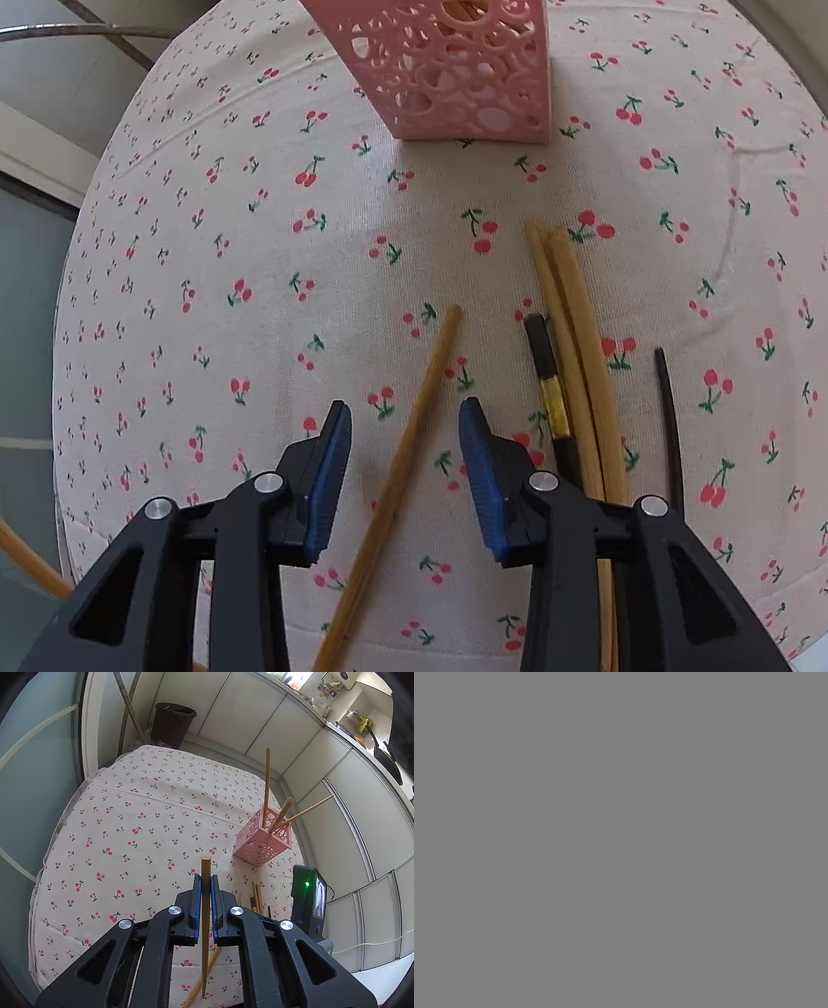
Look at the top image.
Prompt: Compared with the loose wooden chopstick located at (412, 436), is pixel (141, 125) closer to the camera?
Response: No.

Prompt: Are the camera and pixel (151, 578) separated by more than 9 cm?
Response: No.

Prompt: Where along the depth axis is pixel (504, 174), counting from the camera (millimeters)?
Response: Estimated at 134 mm.

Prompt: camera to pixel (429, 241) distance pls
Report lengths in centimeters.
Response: Close to 13.9 cm.

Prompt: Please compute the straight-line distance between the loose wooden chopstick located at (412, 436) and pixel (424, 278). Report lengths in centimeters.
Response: It comes to 5.7 cm.

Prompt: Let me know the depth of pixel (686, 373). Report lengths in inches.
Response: It's about 4.1 in away.

